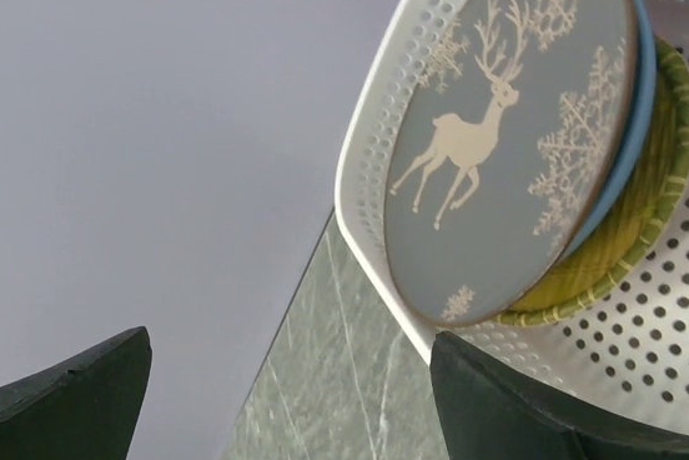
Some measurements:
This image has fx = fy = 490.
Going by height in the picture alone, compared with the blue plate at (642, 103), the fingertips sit lower.
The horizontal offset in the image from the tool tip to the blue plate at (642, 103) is 15.1 cm to the right.
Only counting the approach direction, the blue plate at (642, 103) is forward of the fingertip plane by 11.3 cm.
